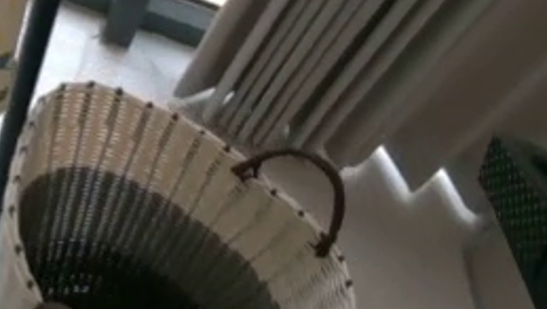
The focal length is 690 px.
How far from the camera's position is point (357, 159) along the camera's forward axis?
169.3 centimetres

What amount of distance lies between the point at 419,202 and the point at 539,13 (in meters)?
0.520

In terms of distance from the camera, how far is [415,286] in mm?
1609

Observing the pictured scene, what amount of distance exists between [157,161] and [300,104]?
25.02 inches

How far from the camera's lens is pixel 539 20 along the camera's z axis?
1486 millimetres

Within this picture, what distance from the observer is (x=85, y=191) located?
0.984m

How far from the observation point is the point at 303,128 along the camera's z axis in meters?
1.598

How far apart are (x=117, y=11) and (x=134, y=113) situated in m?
0.685

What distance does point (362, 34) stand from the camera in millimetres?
1438

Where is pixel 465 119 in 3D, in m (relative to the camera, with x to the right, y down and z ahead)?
(0.424, -0.079, 1.645)

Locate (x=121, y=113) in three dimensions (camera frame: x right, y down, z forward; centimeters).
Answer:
(-20.8, -5.6, 90.9)

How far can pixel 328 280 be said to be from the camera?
0.906m

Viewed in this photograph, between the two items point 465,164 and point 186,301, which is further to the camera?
point 465,164

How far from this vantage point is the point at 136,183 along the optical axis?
994mm

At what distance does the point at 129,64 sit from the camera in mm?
1573

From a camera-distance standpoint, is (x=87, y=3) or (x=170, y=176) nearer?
(x=170, y=176)

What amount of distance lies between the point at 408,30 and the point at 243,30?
0.328 meters

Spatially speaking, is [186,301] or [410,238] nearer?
[186,301]

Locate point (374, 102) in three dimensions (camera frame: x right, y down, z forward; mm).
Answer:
(211, -114, 1558)

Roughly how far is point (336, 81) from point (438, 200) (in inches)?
19.27

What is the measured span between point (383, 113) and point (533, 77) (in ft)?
1.048
